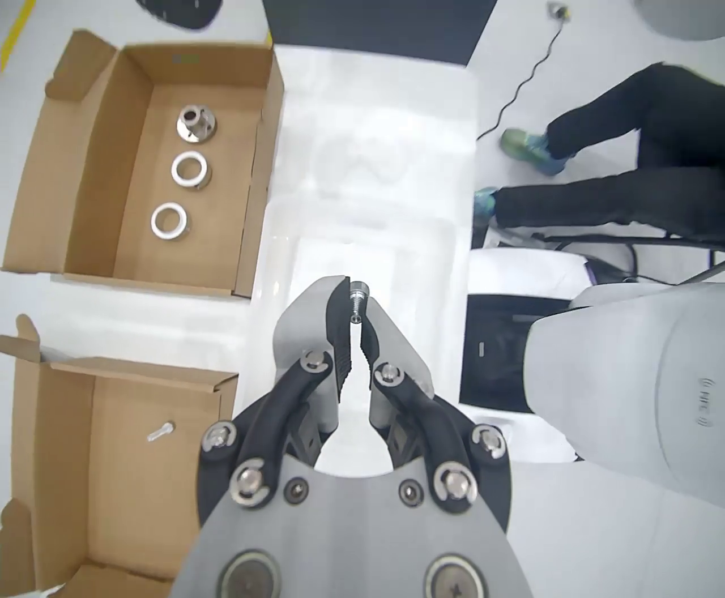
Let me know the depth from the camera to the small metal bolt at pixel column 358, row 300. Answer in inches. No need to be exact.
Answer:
5 in.
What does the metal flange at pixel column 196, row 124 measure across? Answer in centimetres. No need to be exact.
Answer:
5 cm.
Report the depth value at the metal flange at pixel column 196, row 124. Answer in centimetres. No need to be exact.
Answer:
36 cm.
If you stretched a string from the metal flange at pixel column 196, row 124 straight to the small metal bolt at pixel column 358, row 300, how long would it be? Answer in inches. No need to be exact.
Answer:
16 in.
